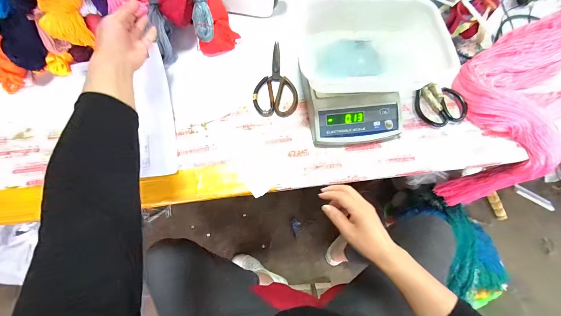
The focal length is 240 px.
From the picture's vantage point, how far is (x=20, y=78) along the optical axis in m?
0.551

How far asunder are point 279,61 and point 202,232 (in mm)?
807

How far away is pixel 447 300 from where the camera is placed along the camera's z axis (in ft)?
1.101

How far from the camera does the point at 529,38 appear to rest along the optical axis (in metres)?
0.608

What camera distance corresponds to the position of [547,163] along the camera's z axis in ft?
1.719

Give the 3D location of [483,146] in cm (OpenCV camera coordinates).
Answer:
(45.8, -2.5, 54.8)

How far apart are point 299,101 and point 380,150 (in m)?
0.207

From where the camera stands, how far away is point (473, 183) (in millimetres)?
691

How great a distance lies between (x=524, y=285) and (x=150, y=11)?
197.2 cm

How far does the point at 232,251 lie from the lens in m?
1.040

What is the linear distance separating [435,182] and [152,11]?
0.985m

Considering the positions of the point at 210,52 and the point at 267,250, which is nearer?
the point at 210,52

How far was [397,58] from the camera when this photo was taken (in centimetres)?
53.0

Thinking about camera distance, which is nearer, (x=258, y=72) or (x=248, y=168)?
(x=248, y=168)

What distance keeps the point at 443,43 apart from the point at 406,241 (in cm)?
59.0

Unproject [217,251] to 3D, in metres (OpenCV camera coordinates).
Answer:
(-0.266, 0.398, 1.033)

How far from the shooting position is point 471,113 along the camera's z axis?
0.553 m

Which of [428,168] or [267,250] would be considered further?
[267,250]

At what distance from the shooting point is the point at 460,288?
2.635ft

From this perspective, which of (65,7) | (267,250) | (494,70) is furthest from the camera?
(267,250)

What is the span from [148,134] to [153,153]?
0.044m

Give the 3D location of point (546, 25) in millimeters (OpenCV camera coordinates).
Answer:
(691, -345, 632)

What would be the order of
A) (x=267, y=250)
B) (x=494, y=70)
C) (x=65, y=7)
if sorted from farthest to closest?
(x=267, y=250), (x=494, y=70), (x=65, y=7)
